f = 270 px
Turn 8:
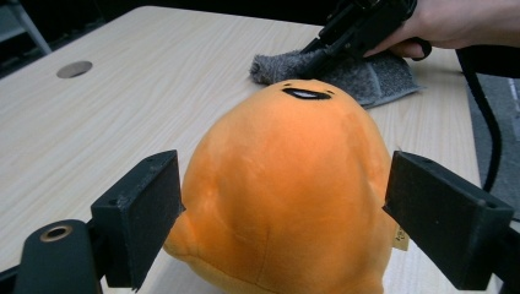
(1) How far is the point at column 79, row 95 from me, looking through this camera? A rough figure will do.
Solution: about 0.35 m
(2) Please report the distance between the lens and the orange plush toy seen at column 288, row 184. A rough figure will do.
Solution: about 0.09 m
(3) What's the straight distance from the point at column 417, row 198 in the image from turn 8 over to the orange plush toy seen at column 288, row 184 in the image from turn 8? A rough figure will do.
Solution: about 0.04 m
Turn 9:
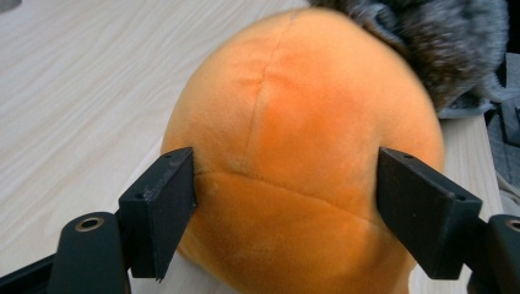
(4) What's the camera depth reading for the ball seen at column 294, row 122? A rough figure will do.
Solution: about 0.08 m
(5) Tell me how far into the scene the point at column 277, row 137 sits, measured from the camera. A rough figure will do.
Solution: about 0.08 m
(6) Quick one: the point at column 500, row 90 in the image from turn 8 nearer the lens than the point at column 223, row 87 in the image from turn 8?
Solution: no
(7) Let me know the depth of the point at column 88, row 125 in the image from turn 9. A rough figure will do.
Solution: about 0.20 m
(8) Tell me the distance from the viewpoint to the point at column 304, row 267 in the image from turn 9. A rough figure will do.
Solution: about 0.09 m
